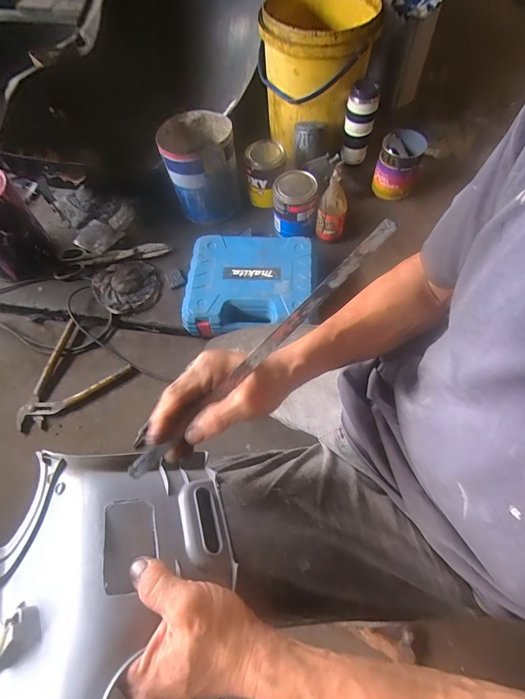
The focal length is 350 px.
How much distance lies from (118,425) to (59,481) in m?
0.426

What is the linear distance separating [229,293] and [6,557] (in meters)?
0.539

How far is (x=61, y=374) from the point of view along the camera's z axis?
0.736 metres

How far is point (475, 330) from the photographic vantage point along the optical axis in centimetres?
27.7

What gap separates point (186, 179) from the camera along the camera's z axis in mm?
797

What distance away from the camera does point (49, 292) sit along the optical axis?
0.828m

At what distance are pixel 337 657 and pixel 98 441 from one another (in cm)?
59.7

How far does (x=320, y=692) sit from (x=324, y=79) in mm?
986

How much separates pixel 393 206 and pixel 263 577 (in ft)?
2.932

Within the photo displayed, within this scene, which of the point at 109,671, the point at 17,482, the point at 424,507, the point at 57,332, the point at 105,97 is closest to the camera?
the point at 109,671

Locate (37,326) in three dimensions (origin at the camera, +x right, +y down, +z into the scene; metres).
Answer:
(-0.505, -0.053, 0.788)

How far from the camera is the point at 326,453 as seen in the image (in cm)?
41.1

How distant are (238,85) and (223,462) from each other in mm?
1016

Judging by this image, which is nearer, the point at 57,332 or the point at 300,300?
the point at 300,300

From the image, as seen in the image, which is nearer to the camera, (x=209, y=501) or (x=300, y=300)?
(x=209, y=501)

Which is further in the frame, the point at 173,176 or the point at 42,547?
the point at 173,176

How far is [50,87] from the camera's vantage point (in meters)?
0.838

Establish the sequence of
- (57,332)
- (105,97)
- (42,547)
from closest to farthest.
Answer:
1. (42,547)
2. (57,332)
3. (105,97)

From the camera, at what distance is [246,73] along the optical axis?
3.116 ft

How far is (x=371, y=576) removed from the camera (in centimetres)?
31.5

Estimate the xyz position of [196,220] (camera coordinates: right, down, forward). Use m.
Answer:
(-0.169, -0.332, 0.906)

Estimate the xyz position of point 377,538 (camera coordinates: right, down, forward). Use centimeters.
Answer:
(10.7, 17.5, 32.6)

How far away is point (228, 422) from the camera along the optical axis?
0.279 metres
